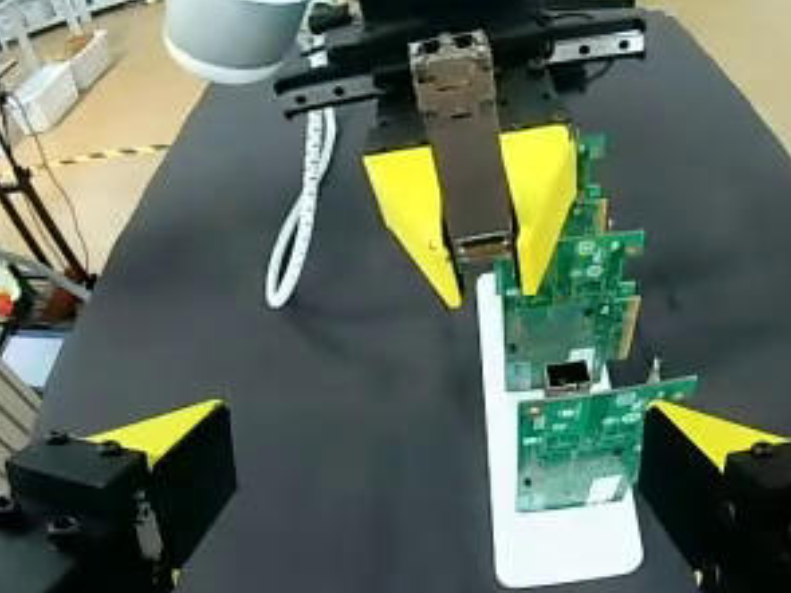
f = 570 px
Input: Does the width of the module fall short of 31 millimetres? Answer yes or no.
Output: Yes.
Input: When the metal port cage is moved over to the module, does it end up farther from the camera or closer to it?
Output: Closer.
Input: Assuming the metal port cage stays put, should the module be carried down or up in the picture to reach it?
Output: Down.
